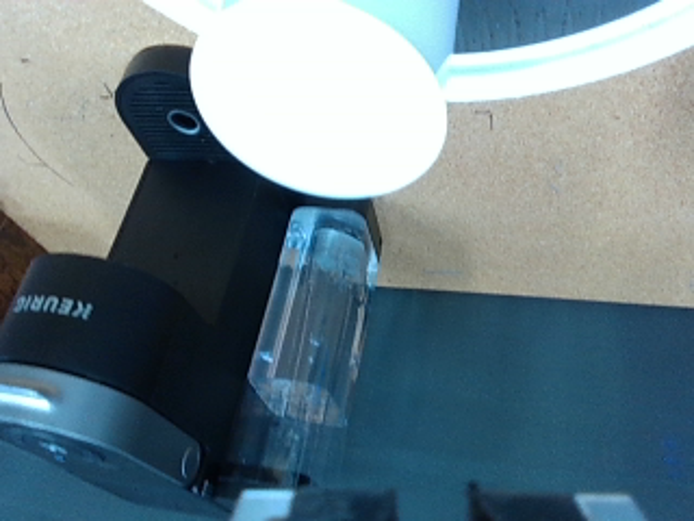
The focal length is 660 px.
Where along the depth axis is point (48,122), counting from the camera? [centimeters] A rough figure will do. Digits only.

66

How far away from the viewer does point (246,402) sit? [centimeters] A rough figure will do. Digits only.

57

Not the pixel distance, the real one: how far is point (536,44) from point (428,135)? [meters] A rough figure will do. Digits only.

0.09

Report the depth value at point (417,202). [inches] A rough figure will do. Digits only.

26

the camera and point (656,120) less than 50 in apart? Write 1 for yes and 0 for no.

1

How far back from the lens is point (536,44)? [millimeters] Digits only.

251

